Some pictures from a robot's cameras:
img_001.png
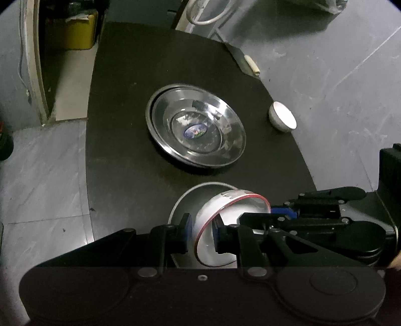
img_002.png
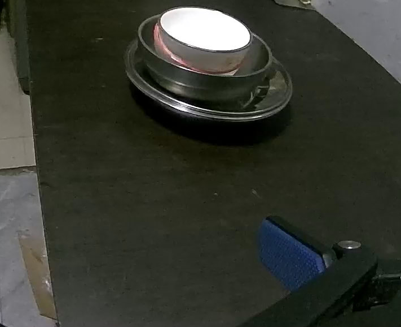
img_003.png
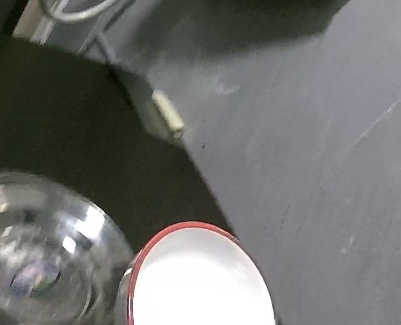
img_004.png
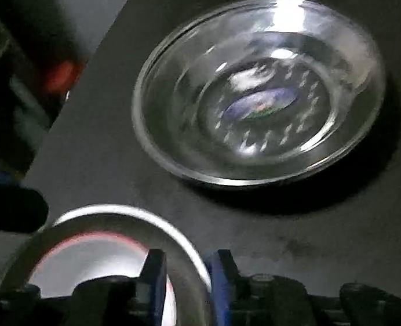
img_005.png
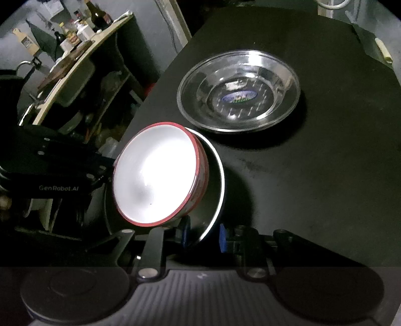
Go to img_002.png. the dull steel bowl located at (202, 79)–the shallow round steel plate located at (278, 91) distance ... 90 mm.
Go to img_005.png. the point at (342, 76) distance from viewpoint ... 215 mm.
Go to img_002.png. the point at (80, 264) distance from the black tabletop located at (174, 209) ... 80 mm.
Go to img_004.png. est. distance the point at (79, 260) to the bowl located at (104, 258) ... 11 mm.
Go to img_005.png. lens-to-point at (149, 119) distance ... 274 mm.
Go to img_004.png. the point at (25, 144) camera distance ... 1313 mm.
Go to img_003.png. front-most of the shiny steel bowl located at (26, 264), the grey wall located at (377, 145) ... The shiny steel bowl.
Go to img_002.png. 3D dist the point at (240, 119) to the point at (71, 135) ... 138 mm.
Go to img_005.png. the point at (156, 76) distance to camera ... 1185 mm.
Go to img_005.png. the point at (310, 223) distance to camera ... 165 mm.
